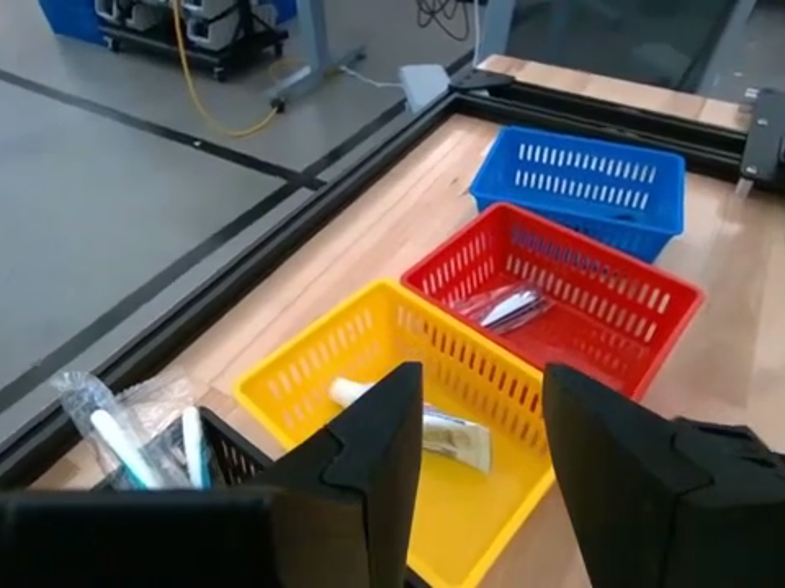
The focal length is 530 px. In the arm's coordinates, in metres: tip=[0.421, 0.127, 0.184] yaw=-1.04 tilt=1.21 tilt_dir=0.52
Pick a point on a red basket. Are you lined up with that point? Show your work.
Red basket: pixel (640, 294)
Going straight down, the gripper lands: below the image
Error right in the image ≈ 0.122 m
Error up in the image ≈ 0.193 m
Image right, in the arm's axes = (cos(yaw), sin(yaw)) = (cos(-1.04), sin(-1.04)) = (0.506, -0.862)
Image up, in the arm's axes = (-sin(yaw), cos(yaw)) = (0.862, 0.506)
Move = error right · image right + error up · image up = 0.122 · (0.506, -0.862) + 0.193 · (0.862, 0.506) = (0.228, -0.008) m
New position = tip + move = (0.421, 0.127) + (0.228, -0.008) = (0.649, 0.119) m
Distance to move = √(0.228² + (-0.008)²) = 0.228 m
Lined up (within 0.02 m)? 0.228 ≥ 0.02, so no
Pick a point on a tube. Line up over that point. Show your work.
Tube: pixel (458, 441)
Going straight down, the gripper lands: below the image
Error right in the image ≈ 0.002 m
Error up in the image ≈ 0.097 m
Image right, in the arm's axes = (cos(yaw), sin(yaw)) = (cos(-1.04), sin(-1.04)) = (0.506, -0.862)
Image up, in the arm's axes = (-sin(yaw), cos(yaw)) = (0.862, 0.506)
Move = error right · image right + error up · image up = 0.002 · (0.506, -0.862) + 0.097 · (0.862, 0.506) = (0.085, 0.047) m
New position = tip + move = (0.421, 0.127) + (0.085, 0.047) = (0.506, 0.174) m
Distance to move = √(0.085² + 0.047²) = 0.097 m
Lined up to begin with (within 0.02 m)? 0.097 ≥ 0.02, so no
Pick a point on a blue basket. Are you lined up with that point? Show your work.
Blue basket: pixel (628, 172)
Going straight down, the gripper lands: below the image
Error right in the image ≈ 0.153 m
Error up in the image ≈ 0.342 m
Image right, in the arm's axes = (cos(yaw), sin(yaw)) = (cos(-1.04), sin(-1.04)) = (0.506, -0.862)
Image up, in the arm's axes = (-sin(yaw), cos(yaw)) = (0.862, 0.506)
Move = error right · image right + error up · image up = 0.153 · (0.506, -0.862) + 0.342 · (0.862, 0.506) = (0.372, 0.041) m
New position = tip + move = (0.421, 0.127) + (0.372, 0.041) = (0.793, 0.168) m
Distance to move = √(0.372² + 0.041²) = 0.374 m
Lined up (within 0.02 m)? 0.374 ≥ 0.02, so no
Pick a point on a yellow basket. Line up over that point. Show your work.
Yellow basket: pixel (303, 368)
Going straight down, the gripper lands: below the image
Error right in the image ≈ -0.084 m
Error up in the image ≈ 0.131 m
Image right, in the arm's axes = (cos(yaw), sin(yaw)) = (cos(-1.04), sin(-1.04)) = (0.506, -0.862)
Image up, in the arm's axes = (-sin(yaw), cos(yaw)) = (0.862, 0.506)
Move = error right · image right + error up · image up = -0.084 · (0.506, -0.862) + 0.131 · (0.862, 0.506) = (0.070, 0.139) m
New position = tip + move = (0.421, 0.127) + (0.070, 0.139) = (0.491, 0.266) m
Distance to move = √(0.070² + 0.139²) = 0.156 m
Lined up to begin with (within 0.02 m)? 0.156 ≥ 0.02, so no
